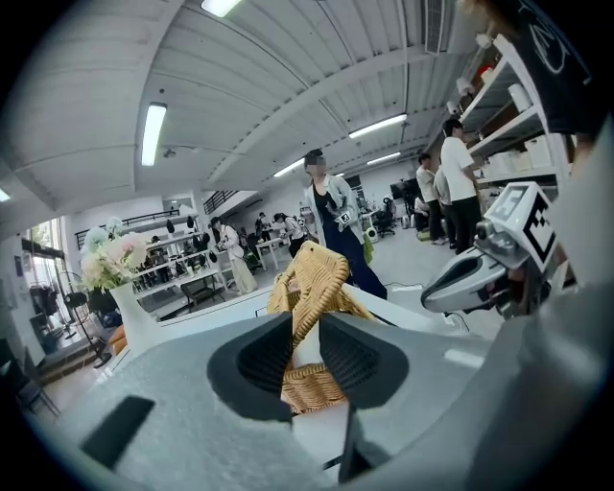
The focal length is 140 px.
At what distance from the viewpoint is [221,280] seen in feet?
10.493

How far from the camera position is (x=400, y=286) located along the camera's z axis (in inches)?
64.63

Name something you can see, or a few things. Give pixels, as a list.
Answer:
- wicker lid (316,284)

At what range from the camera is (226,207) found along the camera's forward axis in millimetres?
4919

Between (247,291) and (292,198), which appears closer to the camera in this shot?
(247,291)

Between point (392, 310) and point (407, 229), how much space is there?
5115 millimetres

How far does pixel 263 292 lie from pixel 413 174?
21.999ft

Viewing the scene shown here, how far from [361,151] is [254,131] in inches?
149.36

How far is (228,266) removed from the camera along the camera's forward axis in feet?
10.353

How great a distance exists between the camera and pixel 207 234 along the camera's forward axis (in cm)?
274.4

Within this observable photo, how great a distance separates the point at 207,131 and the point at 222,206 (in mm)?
3579

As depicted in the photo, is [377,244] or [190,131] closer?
[190,131]

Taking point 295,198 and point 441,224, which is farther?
point 295,198

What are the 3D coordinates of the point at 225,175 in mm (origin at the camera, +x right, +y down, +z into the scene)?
(-2301, -1885, 3566)

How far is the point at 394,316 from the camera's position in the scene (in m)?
0.234

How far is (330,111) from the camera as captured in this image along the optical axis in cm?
216.1

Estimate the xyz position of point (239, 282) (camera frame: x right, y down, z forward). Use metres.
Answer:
(-1.293, 0.763, 2.552)

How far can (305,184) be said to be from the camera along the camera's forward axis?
466.9 centimetres
